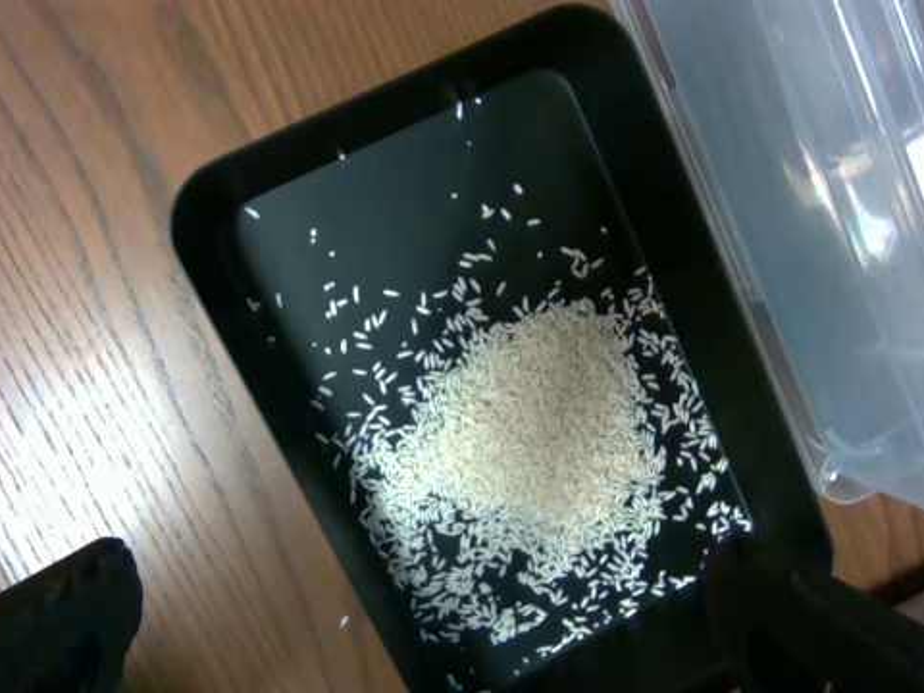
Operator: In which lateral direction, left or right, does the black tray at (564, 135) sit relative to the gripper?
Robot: right
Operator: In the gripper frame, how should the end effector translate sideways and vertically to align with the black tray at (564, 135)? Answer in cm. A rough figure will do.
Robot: 6 centimeters right / 4 centimeters up
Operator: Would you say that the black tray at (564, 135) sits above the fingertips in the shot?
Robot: yes
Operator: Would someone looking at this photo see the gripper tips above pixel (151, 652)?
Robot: yes
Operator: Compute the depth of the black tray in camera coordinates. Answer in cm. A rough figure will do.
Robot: about 27 centimeters
